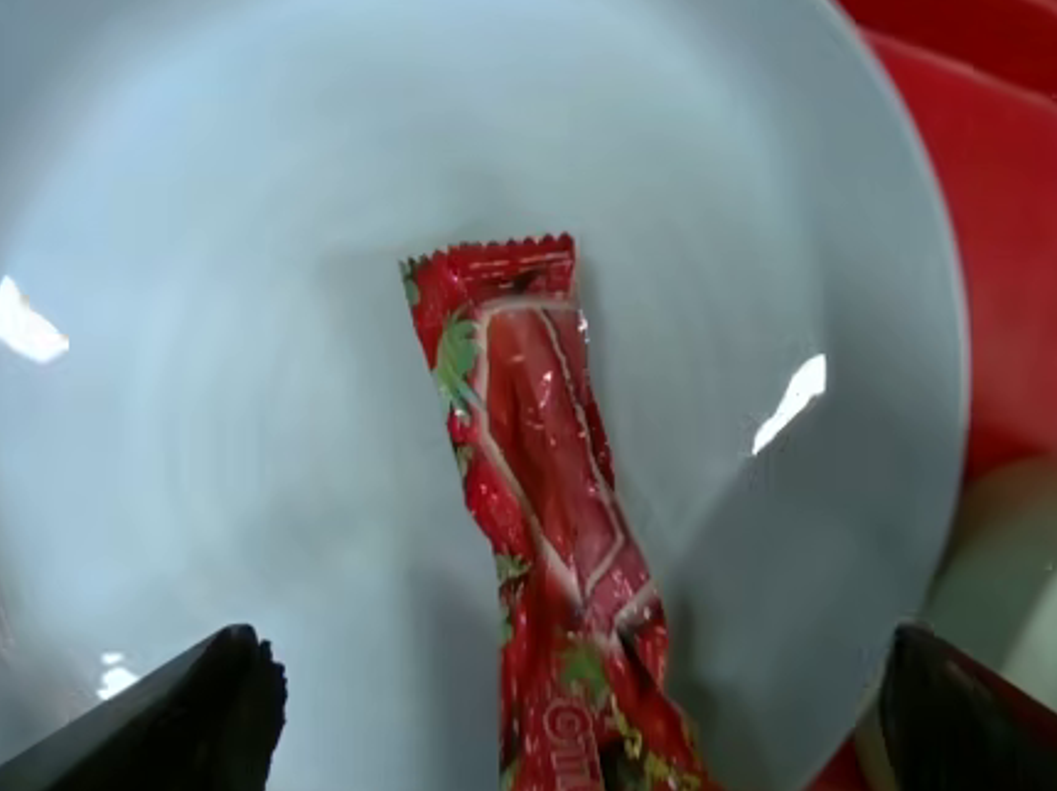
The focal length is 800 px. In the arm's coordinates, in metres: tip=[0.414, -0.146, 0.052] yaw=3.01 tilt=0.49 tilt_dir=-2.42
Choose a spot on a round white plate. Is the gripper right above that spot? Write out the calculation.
Round white plate: at (163, 384)
Spot straight below the gripper: (505, 574)
Error right in the picture ≈ -0.051 m
Error up in the picture ≈ 0.031 m
Picture right, in the arm's axes = (cos(yaw), sin(yaw)) = (cos(3.01), sin(3.01)) = (-0.991, 0.131)
Picture up, in the arm's axes = (-sin(yaw), cos(yaw)) = (-0.131, -0.991)
Move = error right * picture right + error up * picture up = -0.051 * (-0.991, 0.131) + 0.031 * (-0.131, -0.991) = (0.046, -0.037) m
Target = tip + move = (0.414, -0.146) + (0.046, -0.037) = (0.460, -0.183) m
Length of the move = sqrt(0.046^2 + (-0.037)^2) = 0.059 m
Lined up (within 0.02 m)? 0.059 >= 0.02, so no
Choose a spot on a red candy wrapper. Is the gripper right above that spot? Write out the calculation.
Red candy wrapper: at (542, 472)
Spot straight below the gripper: (505, 574)
Error right in the picture ≈ 0.007 m
Error up in the picture ≈ 0.017 m
Picture right, in the arm's axes = (cos(yaw), sin(yaw)) = (cos(3.01), sin(3.01)) = (-0.991, 0.131)
Picture up, in the arm's axes = (-sin(yaw), cos(yaw)) = (-0.131, -0.991)
Move = error right * picture right + error up * picture up = 0.007 * (-0.991, 0.131) + 0.017 * (-0.131, -0.991) = (-0.009, -0.016) m
Target = tip + move = (0.414, -0.146) + (-0.009, -0.016) = (0.405, -0.162) m
Length of the move = sqrt((-0.009)^2 + (-0.016)^2) = 0.018 m
Lined up (within 0.02 m)? 0.018 < 0.02, so yes
